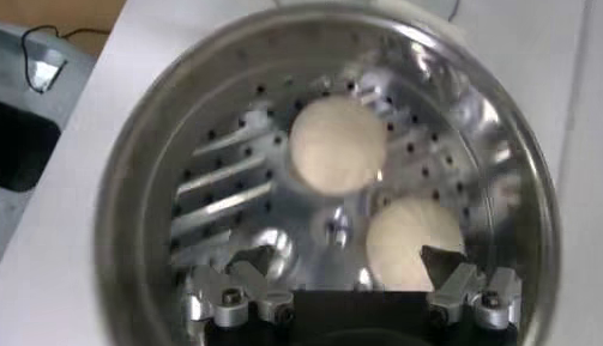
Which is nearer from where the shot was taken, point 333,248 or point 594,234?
point 333,248

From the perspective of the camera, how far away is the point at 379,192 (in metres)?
0.322

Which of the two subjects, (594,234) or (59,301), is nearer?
(59,301)

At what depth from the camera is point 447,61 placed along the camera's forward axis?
0.920 feet

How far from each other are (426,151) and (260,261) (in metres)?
0.193

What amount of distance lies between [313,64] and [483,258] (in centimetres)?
21.0

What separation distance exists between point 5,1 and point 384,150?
139.7 centimetres

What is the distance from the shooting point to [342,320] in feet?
0.493

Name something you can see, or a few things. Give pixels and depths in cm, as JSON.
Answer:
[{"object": "steamer", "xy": [133, 214], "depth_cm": 26.7}, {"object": "baozi", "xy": [336, 144], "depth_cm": 28.3}]

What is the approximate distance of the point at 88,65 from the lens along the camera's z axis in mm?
980

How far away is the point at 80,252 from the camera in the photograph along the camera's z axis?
16.94 inches

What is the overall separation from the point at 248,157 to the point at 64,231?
0.816 feet

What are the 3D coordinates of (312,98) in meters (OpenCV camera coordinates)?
(0.009, -0.061, 0.325)

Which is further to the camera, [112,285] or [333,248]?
[333,248]

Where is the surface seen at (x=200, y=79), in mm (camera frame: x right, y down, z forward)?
(-68, -64, 274)

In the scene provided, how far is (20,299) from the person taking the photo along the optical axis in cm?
41.7

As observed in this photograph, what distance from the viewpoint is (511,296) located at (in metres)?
0.151

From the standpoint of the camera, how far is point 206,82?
0.285 metres
